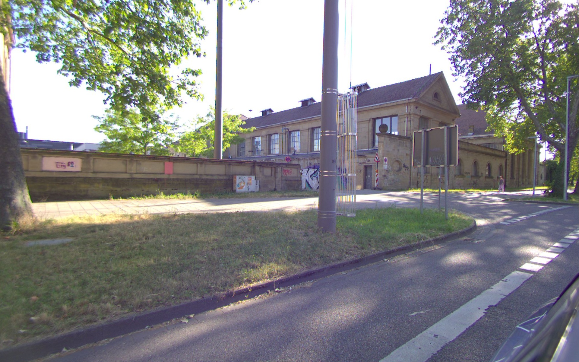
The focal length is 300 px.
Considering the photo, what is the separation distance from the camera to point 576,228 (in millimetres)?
8712

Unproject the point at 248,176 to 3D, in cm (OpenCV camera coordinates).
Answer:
(-192, -7, 1547)

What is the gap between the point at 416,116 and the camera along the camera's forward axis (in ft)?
88.3

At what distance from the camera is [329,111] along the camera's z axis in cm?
697

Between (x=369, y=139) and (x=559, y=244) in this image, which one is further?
(x=369, y=139)

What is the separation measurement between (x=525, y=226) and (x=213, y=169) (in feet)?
40.7

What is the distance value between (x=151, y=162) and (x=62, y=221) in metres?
6.53

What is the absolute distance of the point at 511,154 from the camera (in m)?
45.8

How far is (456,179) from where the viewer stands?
1310 inches

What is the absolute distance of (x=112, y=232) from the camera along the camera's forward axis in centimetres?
598

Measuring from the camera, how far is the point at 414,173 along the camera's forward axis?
26926 mm

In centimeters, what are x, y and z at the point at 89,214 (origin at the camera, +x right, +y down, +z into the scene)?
(-497, 89, 758)

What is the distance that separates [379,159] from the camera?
953 inches

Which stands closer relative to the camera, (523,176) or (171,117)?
(171,117)

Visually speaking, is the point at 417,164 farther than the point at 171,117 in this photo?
No

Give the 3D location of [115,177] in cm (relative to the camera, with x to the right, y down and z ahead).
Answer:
(-679, 1, 1191)

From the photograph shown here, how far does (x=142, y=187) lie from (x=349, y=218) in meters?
8.95

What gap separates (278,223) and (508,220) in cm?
804

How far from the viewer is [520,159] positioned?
49.1 m

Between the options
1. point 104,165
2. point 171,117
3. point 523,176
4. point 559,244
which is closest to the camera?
point 559,244

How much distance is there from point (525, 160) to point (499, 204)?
4840 cm

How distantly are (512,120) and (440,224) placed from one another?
122 feet

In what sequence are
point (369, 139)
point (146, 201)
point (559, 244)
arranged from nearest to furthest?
1. point (559, 244)
2. point (146, 201)
3. point (369, 139)
